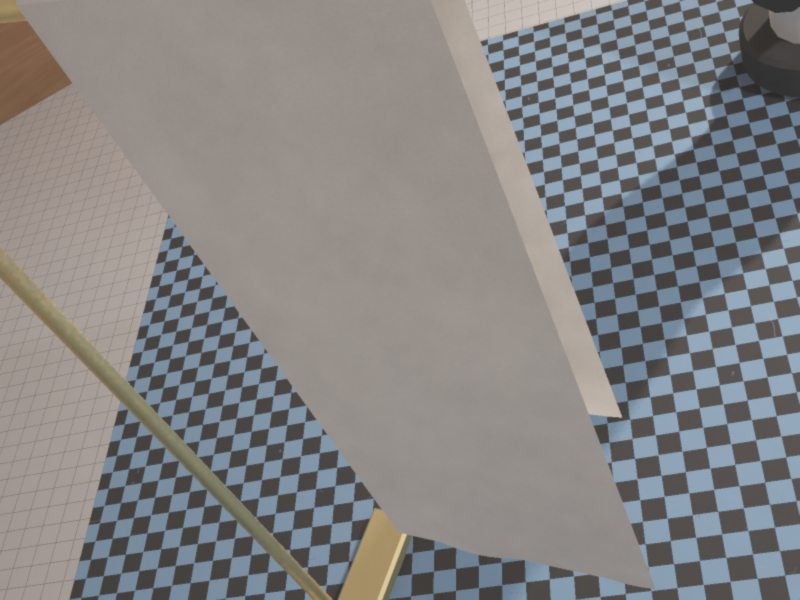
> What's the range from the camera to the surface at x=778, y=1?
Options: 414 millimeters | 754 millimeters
754 millimeters
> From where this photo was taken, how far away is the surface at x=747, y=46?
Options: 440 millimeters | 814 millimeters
814 millimeters
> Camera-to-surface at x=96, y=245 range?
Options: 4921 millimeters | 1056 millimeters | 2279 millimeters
2279 millimeters
